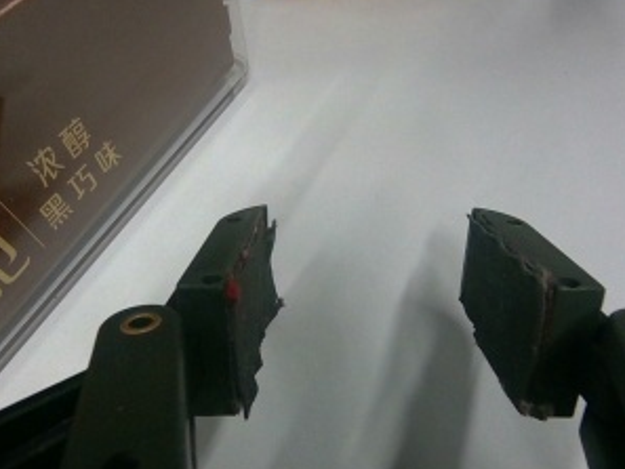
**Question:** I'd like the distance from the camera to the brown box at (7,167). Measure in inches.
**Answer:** 3.5 inches

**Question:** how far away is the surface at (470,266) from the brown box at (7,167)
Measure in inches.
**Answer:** 3.6 inches

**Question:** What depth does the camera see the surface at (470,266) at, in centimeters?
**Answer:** 8.8 centimeters

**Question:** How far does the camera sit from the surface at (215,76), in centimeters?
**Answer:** 13.8 centimeters

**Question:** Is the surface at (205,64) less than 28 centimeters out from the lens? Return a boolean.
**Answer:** True

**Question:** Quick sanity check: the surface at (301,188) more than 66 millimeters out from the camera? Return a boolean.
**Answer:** True

